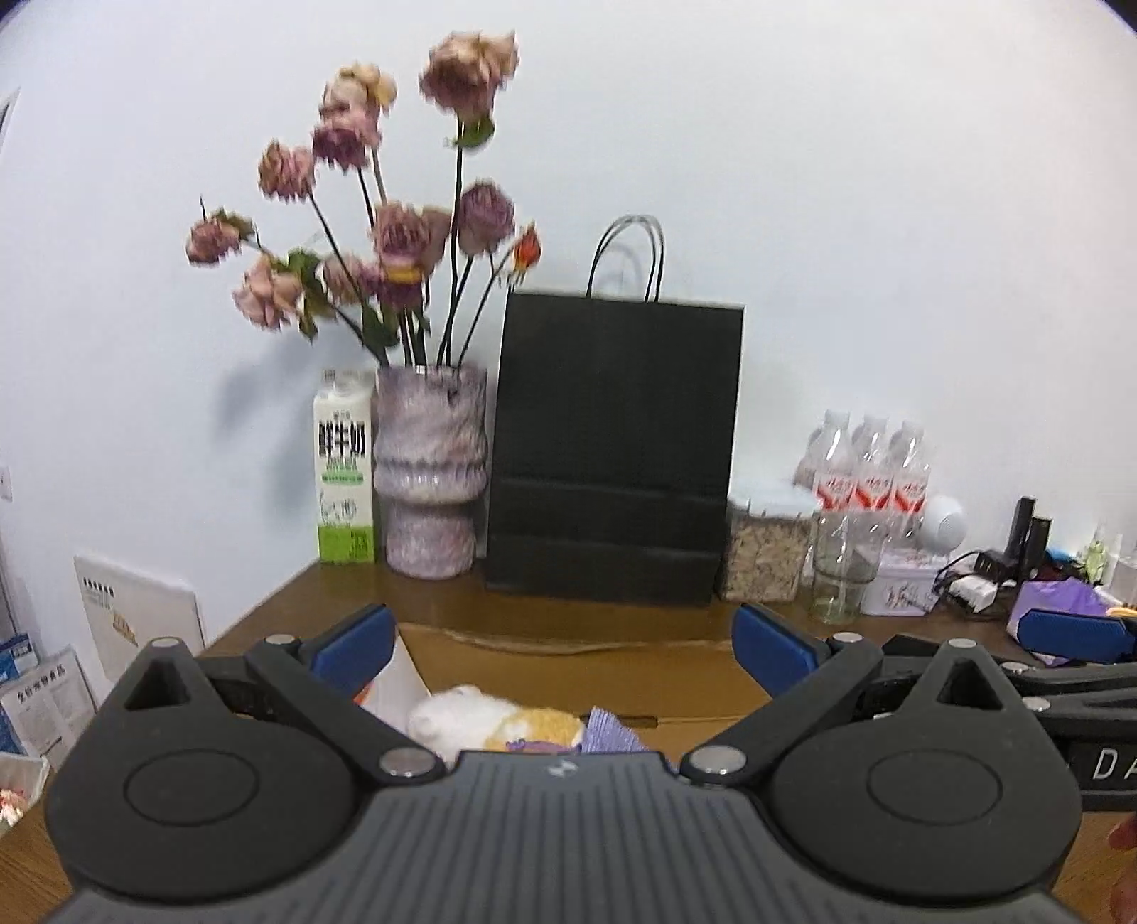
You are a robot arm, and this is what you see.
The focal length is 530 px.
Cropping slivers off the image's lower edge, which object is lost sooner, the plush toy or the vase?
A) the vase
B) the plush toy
B
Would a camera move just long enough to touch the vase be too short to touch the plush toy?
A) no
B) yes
A
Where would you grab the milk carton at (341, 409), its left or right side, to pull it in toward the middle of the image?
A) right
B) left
A
